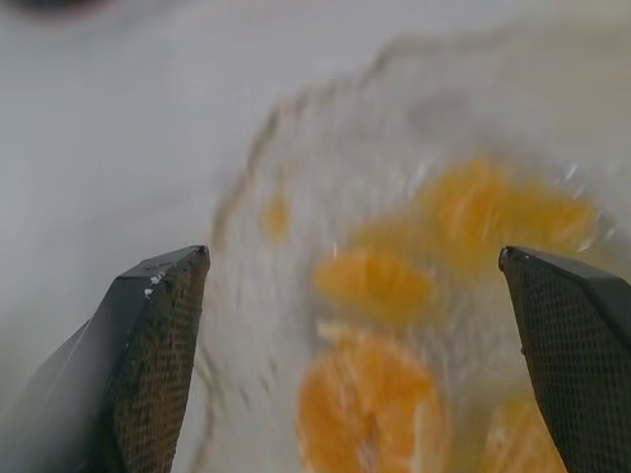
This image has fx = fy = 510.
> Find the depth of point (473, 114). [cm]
22.3 cm
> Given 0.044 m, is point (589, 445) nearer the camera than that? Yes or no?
no
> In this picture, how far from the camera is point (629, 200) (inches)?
7.6 in
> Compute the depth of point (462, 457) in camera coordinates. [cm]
17.1 cm
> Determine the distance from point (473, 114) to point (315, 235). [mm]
89 mm
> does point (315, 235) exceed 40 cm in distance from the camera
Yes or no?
no
